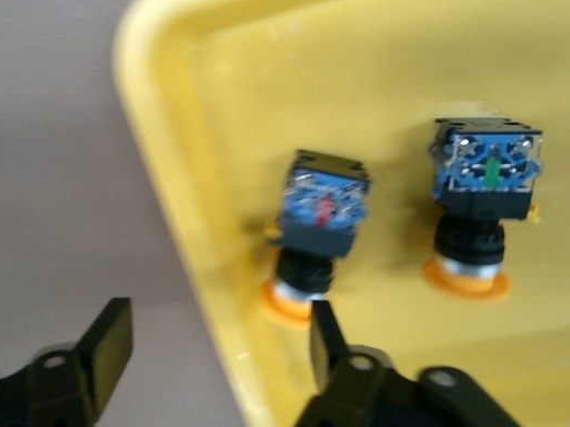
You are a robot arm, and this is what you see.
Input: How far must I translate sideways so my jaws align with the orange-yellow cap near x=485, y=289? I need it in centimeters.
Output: 11.5 right
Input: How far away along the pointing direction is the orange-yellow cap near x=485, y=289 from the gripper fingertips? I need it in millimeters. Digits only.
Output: 23
